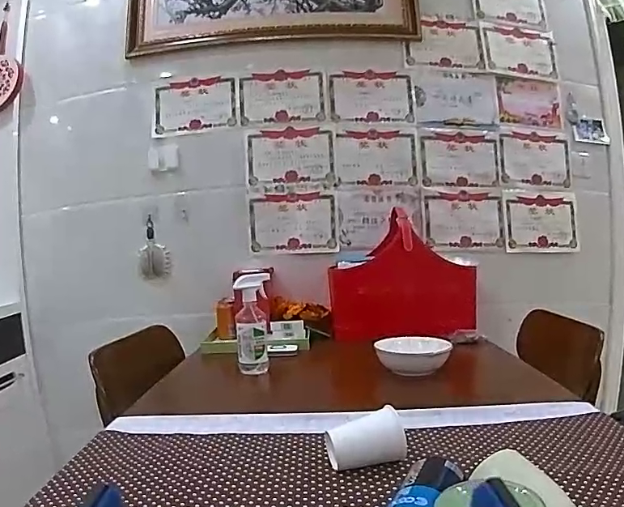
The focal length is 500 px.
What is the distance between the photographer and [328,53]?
61.97 inches

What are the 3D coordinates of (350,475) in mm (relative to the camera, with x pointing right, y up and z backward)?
(48, -268, -564)

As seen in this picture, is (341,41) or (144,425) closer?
(144,425)

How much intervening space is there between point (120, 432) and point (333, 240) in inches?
39.37

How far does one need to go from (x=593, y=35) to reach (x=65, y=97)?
1.935 m

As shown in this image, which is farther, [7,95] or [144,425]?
[7,95]

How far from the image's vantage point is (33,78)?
1584 mm

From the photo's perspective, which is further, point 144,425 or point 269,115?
point 269,115

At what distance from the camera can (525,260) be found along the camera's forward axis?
5.178 ft

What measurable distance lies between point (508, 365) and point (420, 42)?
43.49 inches

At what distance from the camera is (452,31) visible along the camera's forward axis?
1566 millimetres

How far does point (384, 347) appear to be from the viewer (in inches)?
43.10

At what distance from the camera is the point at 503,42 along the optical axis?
1563 millimetres

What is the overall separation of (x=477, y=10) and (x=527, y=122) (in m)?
0.442

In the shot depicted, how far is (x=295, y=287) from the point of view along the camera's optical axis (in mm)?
1587

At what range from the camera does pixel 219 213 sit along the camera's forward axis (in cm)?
158.7

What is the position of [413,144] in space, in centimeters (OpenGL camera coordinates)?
(32.8, 36.1, -157.6)

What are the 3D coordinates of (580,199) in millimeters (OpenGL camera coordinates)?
(937, 228, -1573)

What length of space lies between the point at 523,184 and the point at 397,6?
73.5 centimetres

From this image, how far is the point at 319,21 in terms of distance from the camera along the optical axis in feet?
5.120

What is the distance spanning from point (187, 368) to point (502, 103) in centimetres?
130.9
